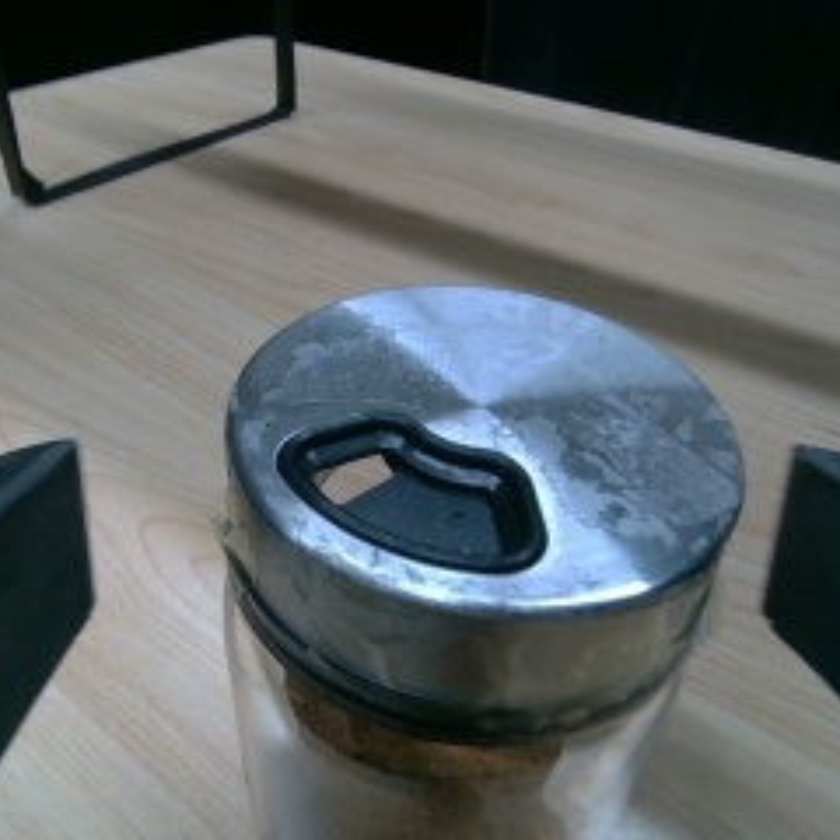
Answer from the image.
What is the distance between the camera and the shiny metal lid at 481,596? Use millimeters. roughly 63 millimeters
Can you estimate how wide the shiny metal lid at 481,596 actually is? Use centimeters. roughly 4.7 centimeters
